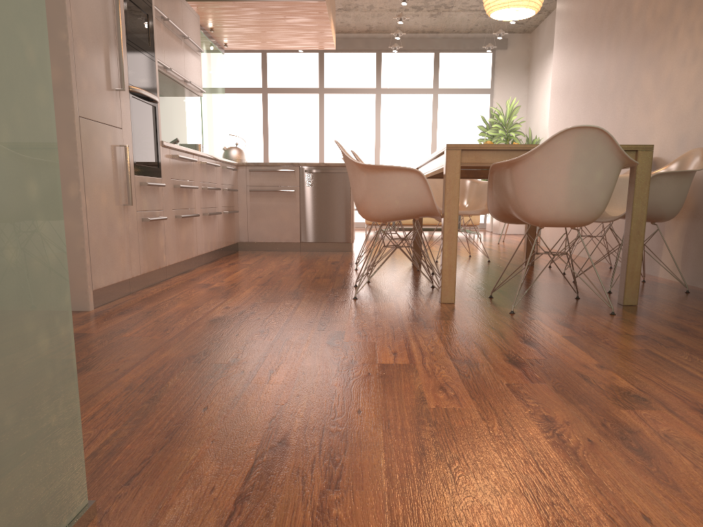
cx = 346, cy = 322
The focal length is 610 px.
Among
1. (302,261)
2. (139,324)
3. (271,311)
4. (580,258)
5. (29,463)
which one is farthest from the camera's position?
(580,258)

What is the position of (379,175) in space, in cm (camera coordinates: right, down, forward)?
(17, -77, 317)

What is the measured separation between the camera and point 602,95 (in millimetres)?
5479

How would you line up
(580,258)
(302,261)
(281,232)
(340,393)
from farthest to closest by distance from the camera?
(281,232) → (580,258) → (302,261) → (340,393)

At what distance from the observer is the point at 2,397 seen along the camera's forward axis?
2.56ft

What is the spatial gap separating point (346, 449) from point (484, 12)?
9804mm

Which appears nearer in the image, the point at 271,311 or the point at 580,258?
the point at 271,311

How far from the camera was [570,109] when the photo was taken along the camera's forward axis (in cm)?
633

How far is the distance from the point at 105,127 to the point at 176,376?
5.90 ft

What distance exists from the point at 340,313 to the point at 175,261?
1.80 meters

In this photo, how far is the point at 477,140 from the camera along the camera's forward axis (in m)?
10.7

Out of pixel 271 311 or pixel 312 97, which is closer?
pixel 271 311

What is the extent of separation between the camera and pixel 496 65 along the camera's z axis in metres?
10.7

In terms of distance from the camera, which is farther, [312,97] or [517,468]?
[312,97]

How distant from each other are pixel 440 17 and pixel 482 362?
920cm

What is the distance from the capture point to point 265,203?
6.24m

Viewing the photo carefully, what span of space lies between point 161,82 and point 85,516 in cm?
506

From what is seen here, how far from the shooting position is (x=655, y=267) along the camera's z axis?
443cm

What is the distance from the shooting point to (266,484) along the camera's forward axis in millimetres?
1156

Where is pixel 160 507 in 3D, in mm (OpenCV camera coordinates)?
(-330, 327, 1069)

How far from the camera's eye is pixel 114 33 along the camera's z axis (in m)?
3.16

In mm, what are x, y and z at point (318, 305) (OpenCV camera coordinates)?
(-145, -85, 3106)

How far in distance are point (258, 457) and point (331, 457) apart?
0.50 feet
